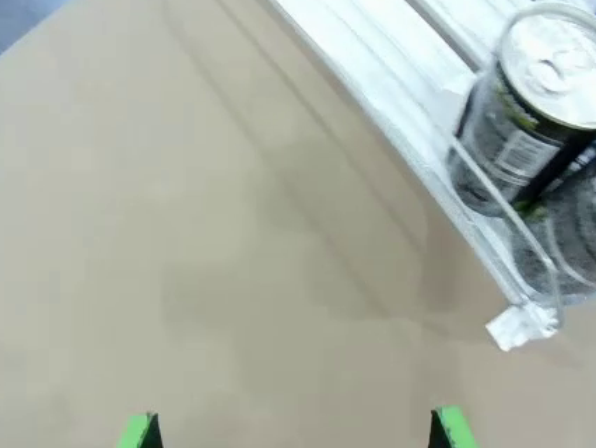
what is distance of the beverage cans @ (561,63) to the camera about 14.8cm
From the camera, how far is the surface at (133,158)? about 29.5cm
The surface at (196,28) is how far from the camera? about 31.3cm
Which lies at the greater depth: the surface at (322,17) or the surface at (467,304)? the surface at (322,17)
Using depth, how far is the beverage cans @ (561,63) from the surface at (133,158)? about 23.9cm
